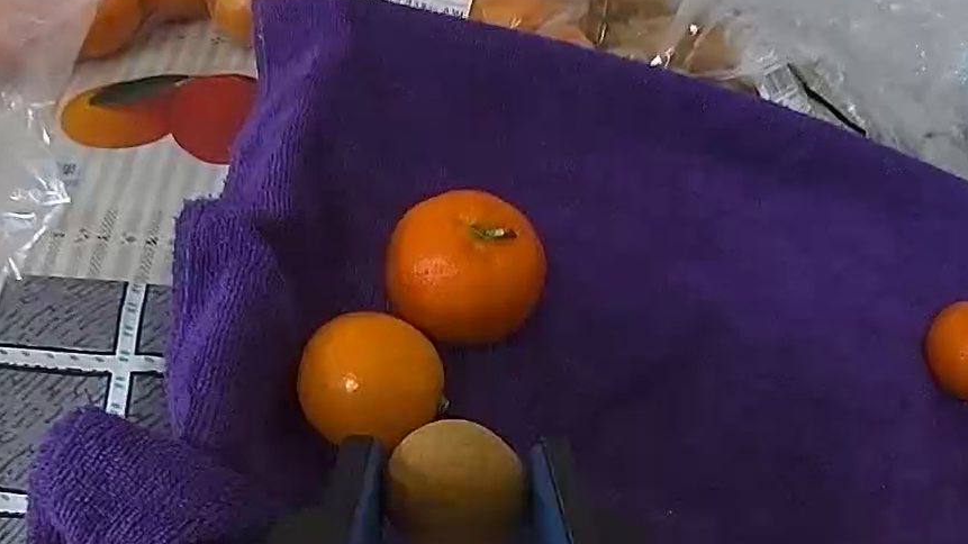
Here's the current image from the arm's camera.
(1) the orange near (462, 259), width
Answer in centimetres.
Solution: 4.1
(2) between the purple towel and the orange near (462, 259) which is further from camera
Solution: purple towel
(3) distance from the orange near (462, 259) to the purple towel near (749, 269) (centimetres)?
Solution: 12.6
